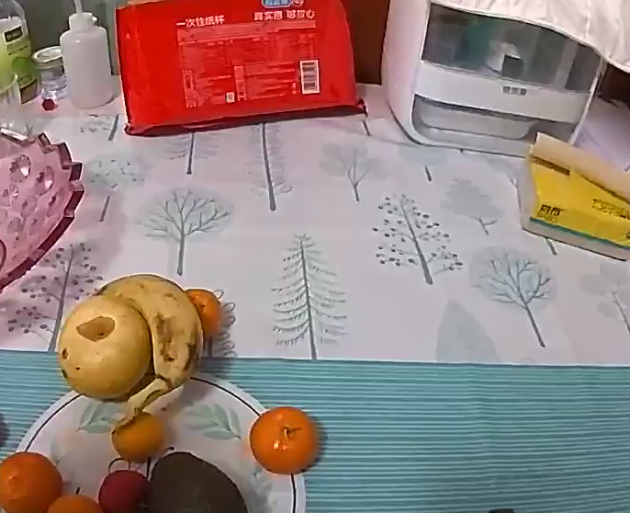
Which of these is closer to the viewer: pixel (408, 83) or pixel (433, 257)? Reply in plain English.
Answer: Pixel (433, 257), by the look of it.
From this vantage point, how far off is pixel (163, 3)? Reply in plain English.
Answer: 57.0cm, roughly.
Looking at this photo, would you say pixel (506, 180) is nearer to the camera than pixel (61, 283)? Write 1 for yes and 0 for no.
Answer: 0
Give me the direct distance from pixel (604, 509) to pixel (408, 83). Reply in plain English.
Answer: My estimate is 49.4cm.
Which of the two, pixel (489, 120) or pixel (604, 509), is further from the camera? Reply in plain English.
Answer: It's pixel (489, 120).
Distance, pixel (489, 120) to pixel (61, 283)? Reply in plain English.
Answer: 52.5cm
